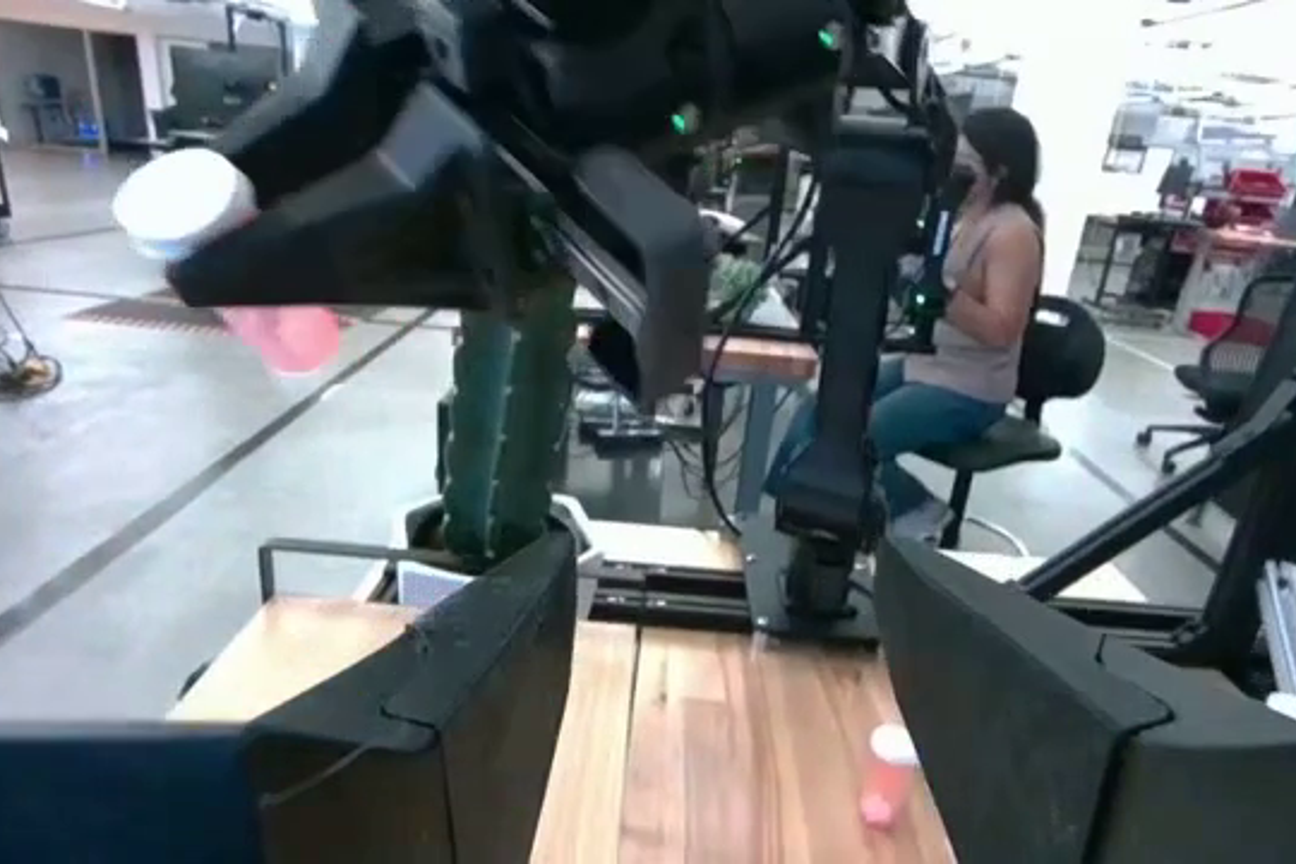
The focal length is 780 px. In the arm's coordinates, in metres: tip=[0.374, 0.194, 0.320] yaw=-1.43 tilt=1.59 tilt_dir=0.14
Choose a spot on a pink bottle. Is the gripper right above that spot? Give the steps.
Pink bottle: pixel (891, 759)
Spot straight below the gripper: below the image
Error right in the image ≈ 0.142 m
Error up in the image ≈ 0.286 m
Image right, in the arm's axes = (cos(yaw), sin(yaw)) = (cos(-1.43), sin(-1.43)) = (0.140, -0.990)
Image up, in the arm's axes = (-sin(yaw), cos(yaw)) = (0.990, 0.140)
Move = error right × image right + error up × image up = 0.142 × (0.140, -0.990) + 0.286 × (0.990, 0.140) = (0.303, -0.101) m
Goal = tip + move = (0.374, 0.194) + (0.303, -0.101) = (0.677, 0.093) m
Distance to move = √(0.303² + (-0.101)²) = 0.319 m
Lined up (within 0.02 m)? 0.319 ≥ 0.02, so no
